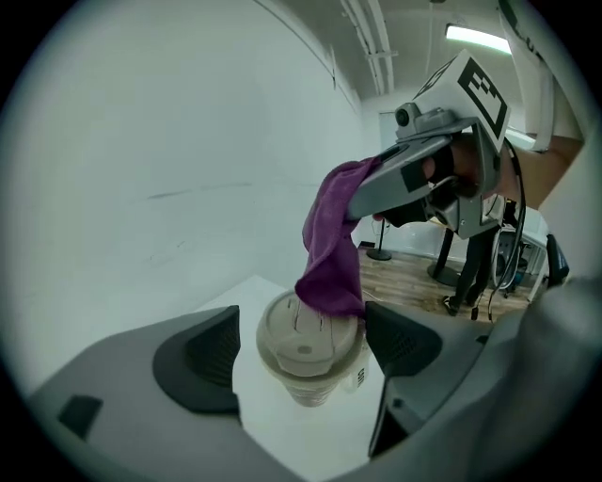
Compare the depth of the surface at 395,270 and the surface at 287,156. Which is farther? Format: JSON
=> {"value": "surface at 395,270"}
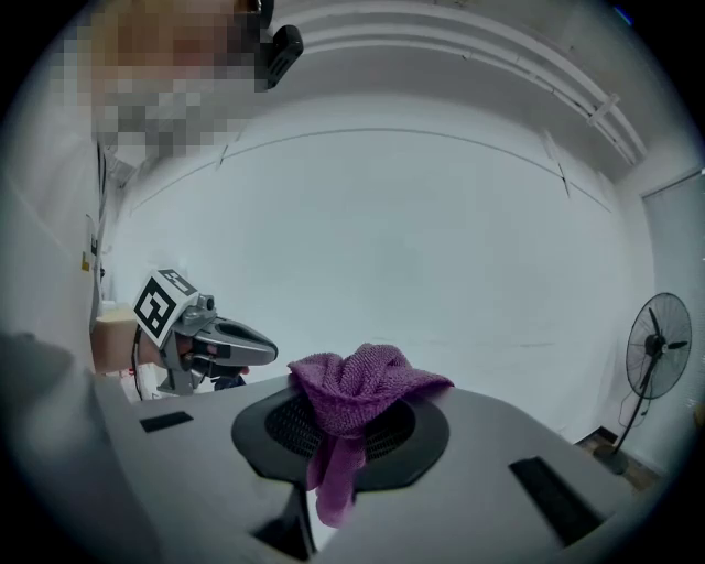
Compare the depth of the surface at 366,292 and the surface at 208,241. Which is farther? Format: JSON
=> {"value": "surface at 208,241"}
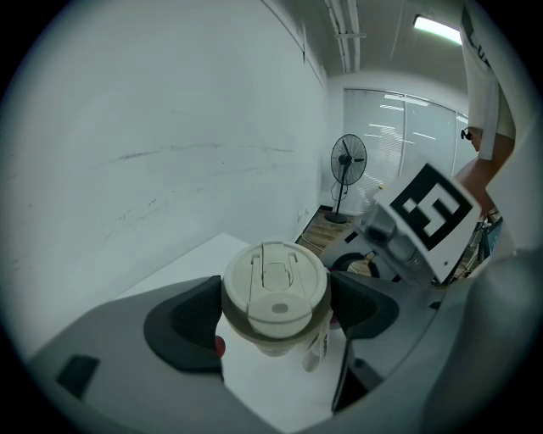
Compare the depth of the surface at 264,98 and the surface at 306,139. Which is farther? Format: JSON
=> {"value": "surface at 306,139"}
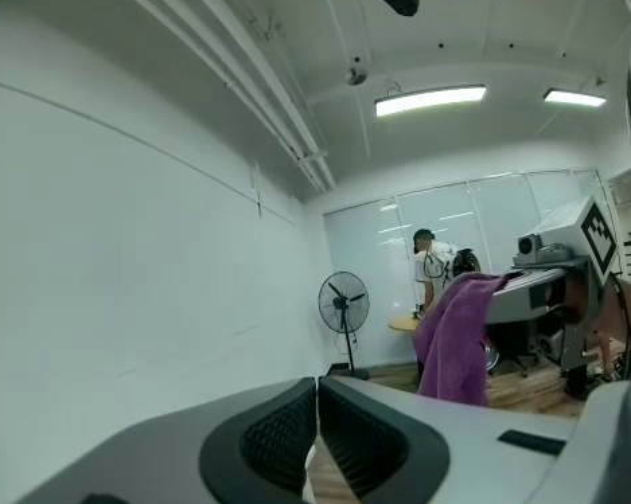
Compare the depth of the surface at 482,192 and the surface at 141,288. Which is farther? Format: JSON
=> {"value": "surface at 482,192"}
